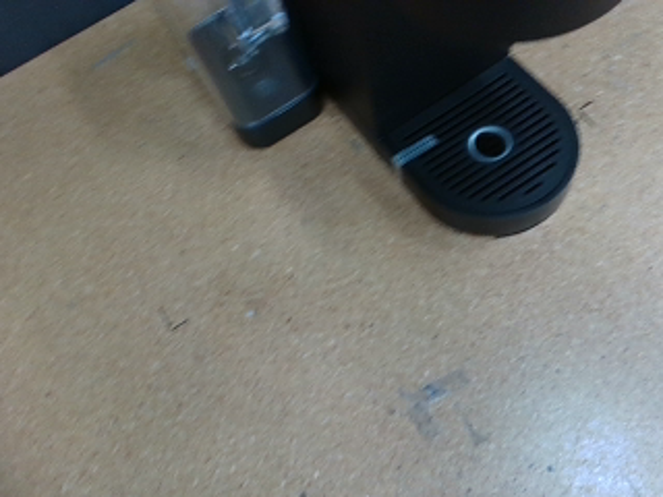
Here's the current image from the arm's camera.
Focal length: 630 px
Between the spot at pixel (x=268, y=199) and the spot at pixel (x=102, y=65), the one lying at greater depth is the spot at pixel (x=102, y=65).
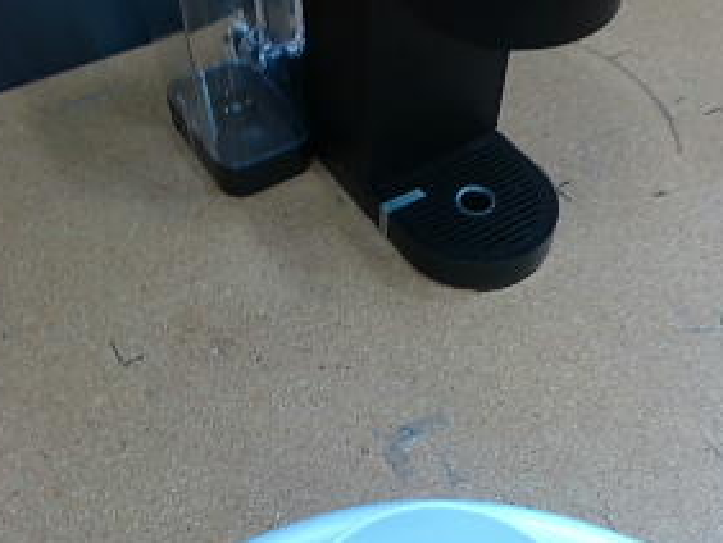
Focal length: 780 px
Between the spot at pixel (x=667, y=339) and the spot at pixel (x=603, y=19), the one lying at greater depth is the spot at pixel (x=667, y=339).
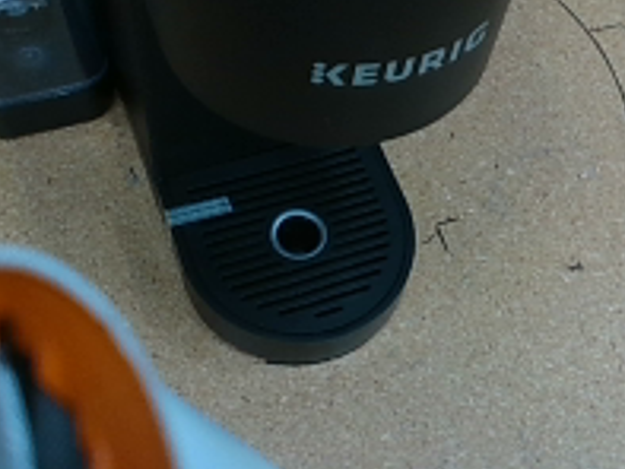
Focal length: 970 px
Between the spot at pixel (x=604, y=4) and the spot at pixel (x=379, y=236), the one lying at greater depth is the spot at pixel (x=604, y=4).
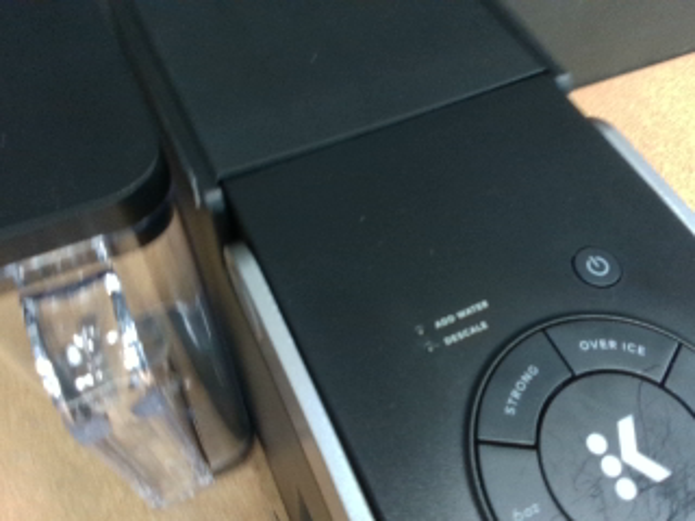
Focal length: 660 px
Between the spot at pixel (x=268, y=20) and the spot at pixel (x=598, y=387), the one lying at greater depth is the spot at pixel (x=268, y=20).
